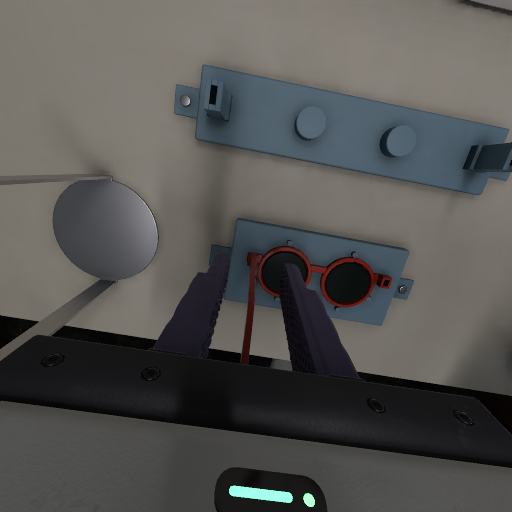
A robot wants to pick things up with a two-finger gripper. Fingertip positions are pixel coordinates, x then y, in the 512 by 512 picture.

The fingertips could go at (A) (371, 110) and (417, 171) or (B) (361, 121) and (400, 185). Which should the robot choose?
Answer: A

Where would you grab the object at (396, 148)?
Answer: [[393, 113], [398, 168]]

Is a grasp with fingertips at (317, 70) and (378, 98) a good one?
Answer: No

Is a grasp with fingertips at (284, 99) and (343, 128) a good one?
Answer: Yes

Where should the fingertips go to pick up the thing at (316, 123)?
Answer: [[290, 103], [325, 146]]

